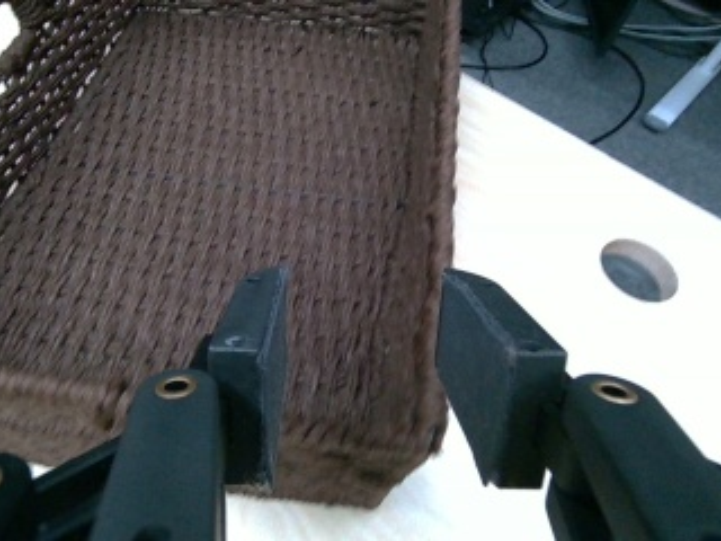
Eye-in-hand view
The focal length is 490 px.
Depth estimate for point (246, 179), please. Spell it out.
thirty-three centimetres

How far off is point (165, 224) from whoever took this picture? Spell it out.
thirty centimetres

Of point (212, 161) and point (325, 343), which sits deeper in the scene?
point (212, 161)

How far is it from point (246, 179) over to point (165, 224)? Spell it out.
six centimetres

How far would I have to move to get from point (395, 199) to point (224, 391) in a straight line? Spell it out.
twenty-seven centimetres

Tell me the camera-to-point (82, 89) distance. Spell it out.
thirty-five centimetres

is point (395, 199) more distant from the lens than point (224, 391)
yes

